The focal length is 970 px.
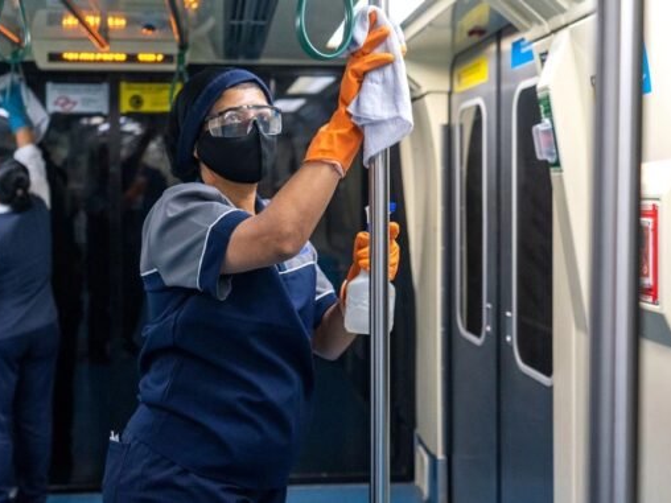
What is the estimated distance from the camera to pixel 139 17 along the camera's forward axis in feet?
13.7

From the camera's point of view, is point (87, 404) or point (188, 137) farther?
point (87, 404)

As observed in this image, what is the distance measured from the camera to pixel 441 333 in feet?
15.1

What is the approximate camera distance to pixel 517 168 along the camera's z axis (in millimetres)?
3556

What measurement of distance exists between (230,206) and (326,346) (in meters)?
0.46

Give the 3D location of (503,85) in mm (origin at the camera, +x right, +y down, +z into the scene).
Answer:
(642, -635, 3697)

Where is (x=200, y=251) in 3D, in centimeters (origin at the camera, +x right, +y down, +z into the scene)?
(-26, 0, 184)

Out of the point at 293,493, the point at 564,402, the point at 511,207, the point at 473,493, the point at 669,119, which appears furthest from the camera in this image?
the point at 293,493

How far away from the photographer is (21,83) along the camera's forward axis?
15.4 ft

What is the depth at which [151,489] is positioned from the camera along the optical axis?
1.97m

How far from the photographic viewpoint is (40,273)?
175 inches

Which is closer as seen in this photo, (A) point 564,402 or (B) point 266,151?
(B) point 266,151

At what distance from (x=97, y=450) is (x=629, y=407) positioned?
163 inches

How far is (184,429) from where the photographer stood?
1.97 meters

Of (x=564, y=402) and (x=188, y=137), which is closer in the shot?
(x=188, y=137)

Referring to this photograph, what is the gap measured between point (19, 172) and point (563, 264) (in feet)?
8.48

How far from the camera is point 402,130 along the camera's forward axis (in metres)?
1.58

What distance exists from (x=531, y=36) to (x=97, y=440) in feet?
10.6

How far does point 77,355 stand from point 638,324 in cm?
413

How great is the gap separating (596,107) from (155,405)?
1136 mm

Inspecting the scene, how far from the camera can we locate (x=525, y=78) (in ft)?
11.3

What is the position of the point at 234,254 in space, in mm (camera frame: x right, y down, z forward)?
(-190, 5, 1819)

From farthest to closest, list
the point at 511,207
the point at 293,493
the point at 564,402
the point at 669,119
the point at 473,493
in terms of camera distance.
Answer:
1. the point at 293,493
2. the point at 473,493
3. the point at 511,207
4. the point at 564,402
5. the point at 669,119
